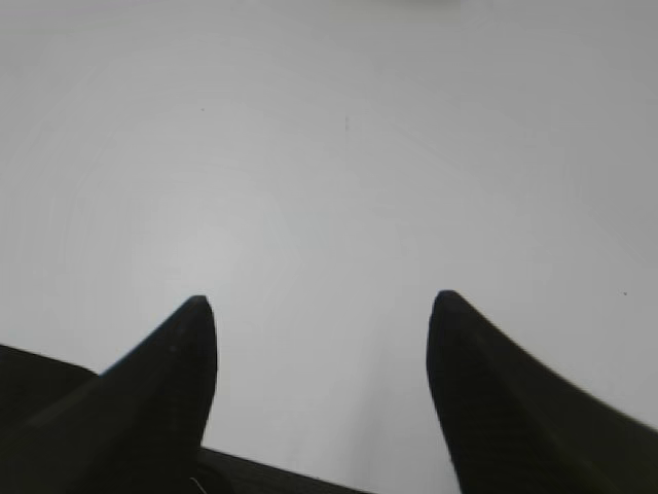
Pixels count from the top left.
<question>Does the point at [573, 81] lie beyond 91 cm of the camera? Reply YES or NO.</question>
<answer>NO.</answer>
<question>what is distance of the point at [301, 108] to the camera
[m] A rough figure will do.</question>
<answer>About 0.38 m.</answer>
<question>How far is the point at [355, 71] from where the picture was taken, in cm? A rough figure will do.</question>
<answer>About 39 cm.</answer>
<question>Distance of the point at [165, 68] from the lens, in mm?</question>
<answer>About 384 mm.</answer>
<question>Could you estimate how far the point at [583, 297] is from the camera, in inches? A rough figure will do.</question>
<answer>About 13 in.</answer>
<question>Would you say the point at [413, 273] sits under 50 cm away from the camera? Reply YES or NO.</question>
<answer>YES.</answer>
